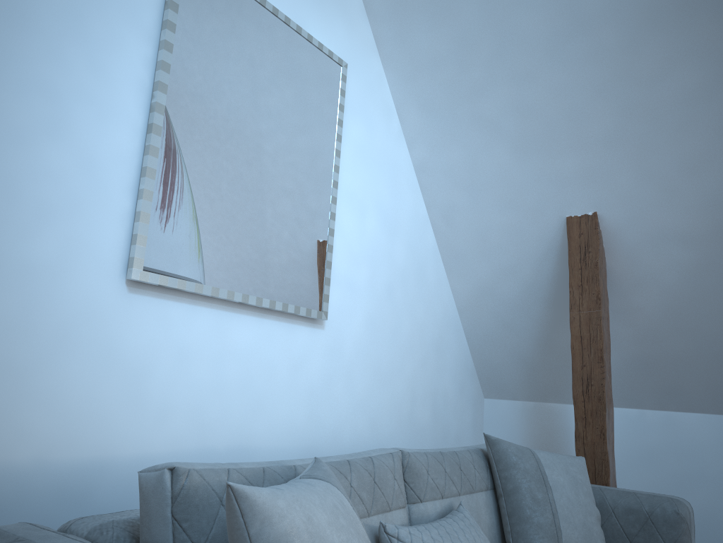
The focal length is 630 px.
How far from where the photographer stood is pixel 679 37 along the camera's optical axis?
2.51 m

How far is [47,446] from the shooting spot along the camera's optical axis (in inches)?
66.5

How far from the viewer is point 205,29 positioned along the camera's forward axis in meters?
2.18

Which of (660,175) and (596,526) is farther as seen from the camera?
(660,175)

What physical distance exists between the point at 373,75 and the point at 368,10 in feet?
1.01

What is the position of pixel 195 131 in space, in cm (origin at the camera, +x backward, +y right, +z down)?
(-212, -56, -47)

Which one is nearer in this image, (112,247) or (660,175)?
(112,247)

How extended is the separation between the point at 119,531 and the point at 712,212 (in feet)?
8.70

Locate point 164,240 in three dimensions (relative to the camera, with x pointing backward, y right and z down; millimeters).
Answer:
(-1998, -627, -98)

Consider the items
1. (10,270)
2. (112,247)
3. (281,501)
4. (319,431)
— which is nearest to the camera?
(281,501)

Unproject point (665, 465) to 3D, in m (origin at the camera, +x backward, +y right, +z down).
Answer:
(-3.36, 1.63, 1.04)

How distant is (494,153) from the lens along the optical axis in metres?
3.14

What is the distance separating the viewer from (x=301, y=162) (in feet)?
8.44

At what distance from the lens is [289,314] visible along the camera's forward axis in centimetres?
252

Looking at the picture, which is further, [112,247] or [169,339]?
[169,339]

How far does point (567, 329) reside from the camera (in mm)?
3451

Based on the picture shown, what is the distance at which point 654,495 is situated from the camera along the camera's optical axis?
2530 mm

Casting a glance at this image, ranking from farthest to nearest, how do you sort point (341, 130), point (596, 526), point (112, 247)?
1. point (341, 130)
2. point (596, 526)
3. point (112, 247)

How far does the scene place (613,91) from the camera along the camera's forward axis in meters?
2.73

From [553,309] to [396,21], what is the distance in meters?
1.72

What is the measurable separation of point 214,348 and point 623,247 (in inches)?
79.9

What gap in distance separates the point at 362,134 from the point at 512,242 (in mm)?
1003

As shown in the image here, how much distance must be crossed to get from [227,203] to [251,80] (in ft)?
1.64
